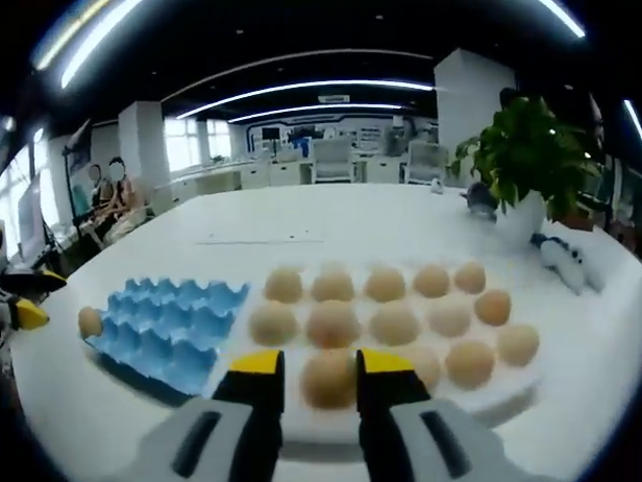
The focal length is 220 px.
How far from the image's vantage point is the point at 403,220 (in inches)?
19.41

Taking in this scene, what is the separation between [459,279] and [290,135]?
18.943 ft

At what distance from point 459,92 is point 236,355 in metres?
3.500

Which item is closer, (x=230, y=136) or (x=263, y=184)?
(x=263, y=184)

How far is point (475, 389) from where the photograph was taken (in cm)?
9.7

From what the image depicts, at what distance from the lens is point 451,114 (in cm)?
242.6

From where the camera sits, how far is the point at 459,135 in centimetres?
235.5

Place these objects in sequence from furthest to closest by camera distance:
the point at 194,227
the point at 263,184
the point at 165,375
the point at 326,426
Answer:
the point at 263,184 → the point at 194,227 → the point at 165,375 → the point at 326,426

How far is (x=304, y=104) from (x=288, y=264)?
660.3cm

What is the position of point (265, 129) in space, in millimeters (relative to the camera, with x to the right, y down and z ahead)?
(-1428, -2872, 4995)

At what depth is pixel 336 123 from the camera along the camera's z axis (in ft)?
19.500

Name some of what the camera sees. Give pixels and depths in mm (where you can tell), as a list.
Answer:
- front-row egg (328, 379): 115 mm
- table (266, 222): 529 mm
- white tray (507, 399)
- potted plant (521, 157)
- blue egg tray (172, 319): 190 mm

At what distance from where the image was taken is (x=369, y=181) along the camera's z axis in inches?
97.62

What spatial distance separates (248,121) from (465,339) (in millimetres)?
7505

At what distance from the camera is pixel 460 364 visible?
11.3 centimetres

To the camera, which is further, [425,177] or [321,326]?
[425,177]

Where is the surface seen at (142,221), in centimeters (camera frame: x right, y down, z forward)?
(-180.8, -21.6, 166.5)

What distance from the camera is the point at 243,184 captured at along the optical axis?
261.7 centimetres
